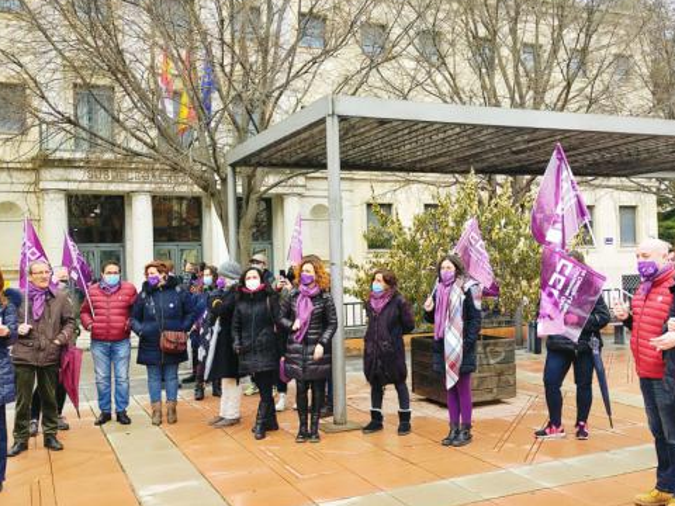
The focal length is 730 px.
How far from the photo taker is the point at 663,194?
19.2m

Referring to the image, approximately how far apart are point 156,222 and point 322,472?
1990cm

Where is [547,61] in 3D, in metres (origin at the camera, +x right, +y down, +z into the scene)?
(4.36, -3.98, 14.98)

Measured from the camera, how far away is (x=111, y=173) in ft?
70.0

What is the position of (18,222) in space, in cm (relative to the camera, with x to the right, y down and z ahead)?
(-956, -91, 2288)

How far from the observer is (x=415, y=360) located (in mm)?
9526

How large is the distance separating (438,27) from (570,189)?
9747 mm

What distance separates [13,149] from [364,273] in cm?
1503

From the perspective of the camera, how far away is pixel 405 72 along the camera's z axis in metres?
16.3

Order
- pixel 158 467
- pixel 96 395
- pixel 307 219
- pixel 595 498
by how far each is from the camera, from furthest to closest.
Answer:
pixel 307 219
pixel 96 395
pixel 158 467
pixel 595 498

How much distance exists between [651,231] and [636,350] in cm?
2807

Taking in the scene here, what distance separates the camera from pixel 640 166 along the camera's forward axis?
12161 millimetres

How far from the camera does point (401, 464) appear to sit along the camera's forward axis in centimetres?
644

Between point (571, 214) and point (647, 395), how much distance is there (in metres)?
2.30

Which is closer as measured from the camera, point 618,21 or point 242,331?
point 242,331

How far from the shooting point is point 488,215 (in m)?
9.43

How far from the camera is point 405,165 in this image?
38.9ft

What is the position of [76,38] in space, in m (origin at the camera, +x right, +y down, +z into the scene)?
(-4.24, -3.50, 12.34)

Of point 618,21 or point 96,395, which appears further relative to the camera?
point 618,21

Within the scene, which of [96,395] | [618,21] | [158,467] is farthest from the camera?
[618,21]

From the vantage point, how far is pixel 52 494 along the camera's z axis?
19.9 ft

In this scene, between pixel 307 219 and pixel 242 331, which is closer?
pixel 242 331

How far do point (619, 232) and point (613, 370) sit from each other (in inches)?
801
